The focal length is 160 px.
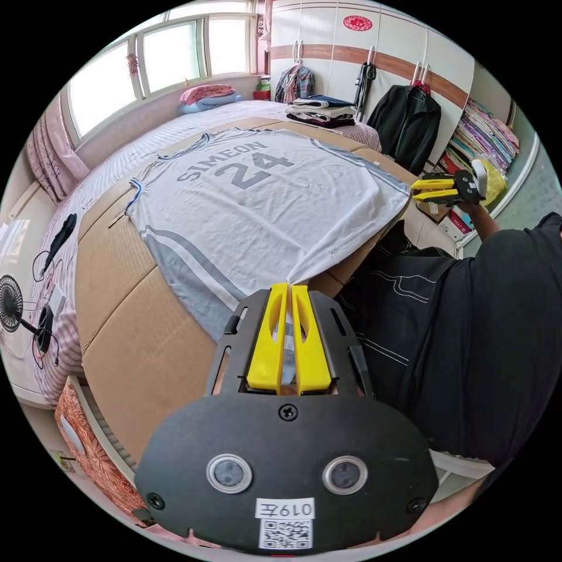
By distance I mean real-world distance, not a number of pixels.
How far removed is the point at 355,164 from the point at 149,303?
78.0 centimetres

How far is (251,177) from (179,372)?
0.519 meters

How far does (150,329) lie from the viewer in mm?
251

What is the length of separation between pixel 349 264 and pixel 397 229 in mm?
243

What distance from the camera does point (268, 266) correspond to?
1.009ft

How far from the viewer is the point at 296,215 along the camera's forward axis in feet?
1.199

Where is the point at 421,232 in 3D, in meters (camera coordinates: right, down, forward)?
(1.654, -0.627, 1.512)

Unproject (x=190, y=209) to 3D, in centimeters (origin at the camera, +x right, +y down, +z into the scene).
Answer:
(-25.0, -20.0, 37.3)

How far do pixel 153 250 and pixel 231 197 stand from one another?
0.792ft

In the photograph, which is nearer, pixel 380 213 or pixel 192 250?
pixel 192 250

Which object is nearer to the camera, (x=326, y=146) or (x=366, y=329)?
(x=366, y=329)

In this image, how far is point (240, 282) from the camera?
29.3cm

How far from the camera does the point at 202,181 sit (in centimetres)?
43.0

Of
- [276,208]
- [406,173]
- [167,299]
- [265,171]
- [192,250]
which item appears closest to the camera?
[167,299]

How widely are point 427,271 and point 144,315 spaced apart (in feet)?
1.954

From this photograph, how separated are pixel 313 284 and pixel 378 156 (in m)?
0.805

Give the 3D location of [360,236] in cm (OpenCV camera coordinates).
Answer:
(17.5, -11.0, 34.5)

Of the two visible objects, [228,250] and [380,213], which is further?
[380,213]

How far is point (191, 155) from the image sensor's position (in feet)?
1.781

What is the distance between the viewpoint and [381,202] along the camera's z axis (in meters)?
0.407

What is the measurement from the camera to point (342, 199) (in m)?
0.397

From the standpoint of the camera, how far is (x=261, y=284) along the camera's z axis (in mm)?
292

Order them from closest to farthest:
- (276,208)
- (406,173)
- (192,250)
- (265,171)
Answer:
(192,250)
(276,208)
(265,171)
(406,173)
